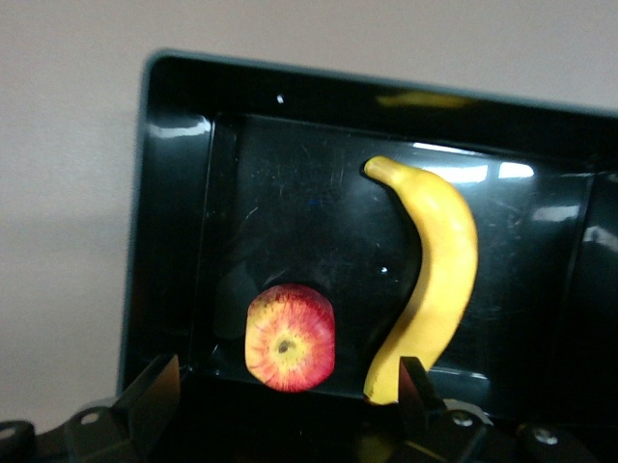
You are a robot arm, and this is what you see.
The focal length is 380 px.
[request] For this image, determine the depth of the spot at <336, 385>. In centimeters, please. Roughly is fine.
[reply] That's 32 centimeters.
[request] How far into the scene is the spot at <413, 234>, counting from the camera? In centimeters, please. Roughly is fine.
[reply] About 30 centimeters from the camera.
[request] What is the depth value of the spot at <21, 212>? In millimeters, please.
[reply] About 310 millimeters from the camera.
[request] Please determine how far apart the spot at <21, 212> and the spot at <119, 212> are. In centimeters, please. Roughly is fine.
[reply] It's about 8 centimeters.
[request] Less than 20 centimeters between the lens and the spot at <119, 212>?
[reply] no
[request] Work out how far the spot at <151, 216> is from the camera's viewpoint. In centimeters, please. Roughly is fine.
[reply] Roughly 22 centimeters from the viewpoint.
